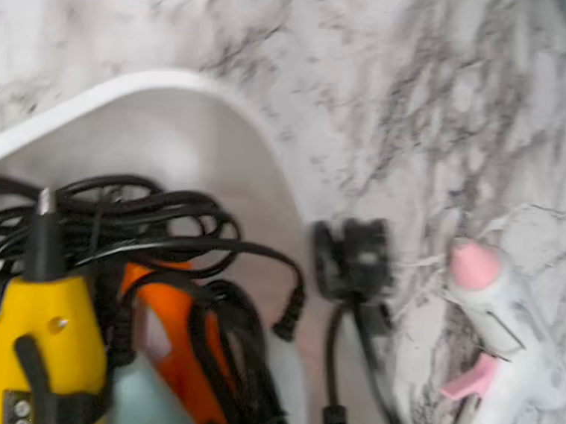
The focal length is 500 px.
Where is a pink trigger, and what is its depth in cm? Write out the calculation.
Location: (476, 380)
Edge pixels: (454, 399), (499, 361)
Apparent size = √((499 - 454)² + (399 - 361)²) = 59 px
Real size ≈ 3.9 cm
Depth = focal length × real size / apparent size = 500 × 3.9 / 59 = 33.1 cm
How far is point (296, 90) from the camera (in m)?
0.255
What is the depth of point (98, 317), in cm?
16.3
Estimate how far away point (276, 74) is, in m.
0.247
